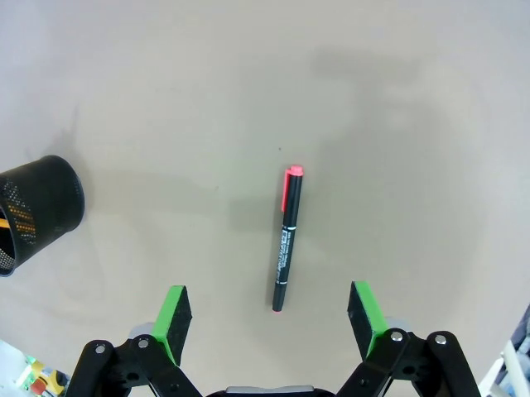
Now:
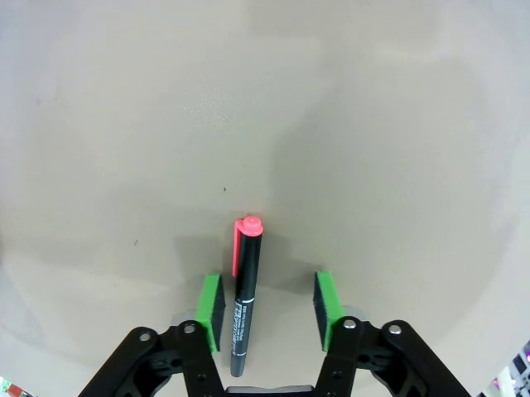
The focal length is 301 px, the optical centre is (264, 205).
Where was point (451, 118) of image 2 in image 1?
[414, 105]
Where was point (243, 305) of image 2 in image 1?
[288, 231]
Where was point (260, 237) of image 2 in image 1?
[301, 179]
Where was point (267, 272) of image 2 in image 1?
[305, 209]
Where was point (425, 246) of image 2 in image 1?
[409, 193]
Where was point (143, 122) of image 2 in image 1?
[234, 107]
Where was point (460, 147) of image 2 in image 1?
[423, 123]
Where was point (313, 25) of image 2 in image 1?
[329, 56]
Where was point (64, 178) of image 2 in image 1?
[171, 142]
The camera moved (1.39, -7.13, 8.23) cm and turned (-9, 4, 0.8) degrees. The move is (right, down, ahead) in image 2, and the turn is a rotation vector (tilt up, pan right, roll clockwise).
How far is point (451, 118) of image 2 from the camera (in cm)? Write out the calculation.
Match in image 1: (414, 105)
Lens distortion: too large to triangulate
Depth by eye ~ 11.8 cm
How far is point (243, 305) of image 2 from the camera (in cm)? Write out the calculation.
Match in image 1: (288, 231)
Lens distortion: small
Corrected for the turn = (288, 231) rotated by (9, -4, -0.8) degrees = (267, 183)
Parallax in y = 183 - 305 = -122 px
Pixels from centre = 183 - 205 = -22 px
Depth = (focal length * move down - pixels from centre * move ahead) / parallax = (301 * (-7.13) - (-22) * 8.23) / (-122) = (-2146.13 - (-181.06)) / (-122) = -1965.07 / (-122) = 16.1 cm
